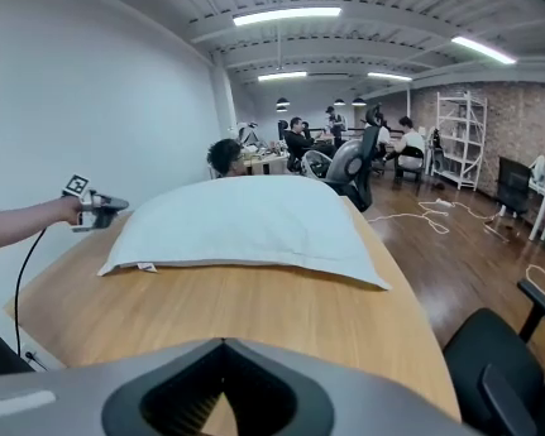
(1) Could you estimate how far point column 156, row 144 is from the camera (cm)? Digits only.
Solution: 175.6
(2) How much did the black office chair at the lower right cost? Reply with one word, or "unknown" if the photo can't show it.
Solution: Unknown
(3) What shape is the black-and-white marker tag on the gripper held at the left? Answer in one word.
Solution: Square
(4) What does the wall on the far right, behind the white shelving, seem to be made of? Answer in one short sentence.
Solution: It seems to be made of brick.
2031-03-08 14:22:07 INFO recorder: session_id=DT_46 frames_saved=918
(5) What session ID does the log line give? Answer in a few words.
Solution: The session ID is DT_46.
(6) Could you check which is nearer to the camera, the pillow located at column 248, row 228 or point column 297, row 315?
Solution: point column 297, row 315
